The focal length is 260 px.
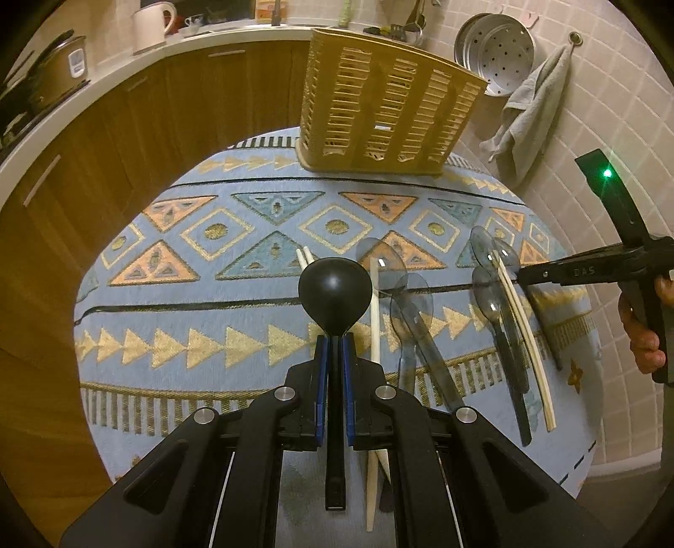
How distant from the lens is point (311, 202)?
232 millimetres

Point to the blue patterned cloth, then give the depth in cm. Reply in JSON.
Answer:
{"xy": [236, 269], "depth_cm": 18.3}

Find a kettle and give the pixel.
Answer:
(150, 25)

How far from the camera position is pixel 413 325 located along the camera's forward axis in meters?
0.180

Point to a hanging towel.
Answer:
[535, 105]

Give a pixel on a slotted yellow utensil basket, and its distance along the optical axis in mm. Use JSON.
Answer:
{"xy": [379, 105], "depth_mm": 199}

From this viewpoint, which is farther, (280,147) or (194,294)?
(280,147)

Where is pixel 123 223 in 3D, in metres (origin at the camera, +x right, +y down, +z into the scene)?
(-0.630, -0.163, 0.559)

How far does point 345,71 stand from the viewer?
0.540 ft

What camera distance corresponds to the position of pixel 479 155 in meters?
0.627

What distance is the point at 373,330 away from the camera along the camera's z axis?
177mm

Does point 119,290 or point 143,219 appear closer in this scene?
point 119,290

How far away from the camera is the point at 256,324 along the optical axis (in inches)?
6.52

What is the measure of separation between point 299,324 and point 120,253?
6.79 inches

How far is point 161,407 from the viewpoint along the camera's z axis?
0.123 m

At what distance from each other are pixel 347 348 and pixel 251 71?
109.4 cm

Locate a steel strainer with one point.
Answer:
(493,50)

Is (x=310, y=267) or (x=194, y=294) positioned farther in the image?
(x=194, y=294)

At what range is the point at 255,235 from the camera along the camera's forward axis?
0.660ft

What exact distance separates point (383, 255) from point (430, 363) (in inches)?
3.79

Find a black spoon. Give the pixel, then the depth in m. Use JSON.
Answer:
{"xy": [335, 290], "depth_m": 0.126}

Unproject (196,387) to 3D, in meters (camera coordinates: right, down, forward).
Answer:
(-0.088, 0.069, 0.136)

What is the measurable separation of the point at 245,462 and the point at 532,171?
27.83 inches
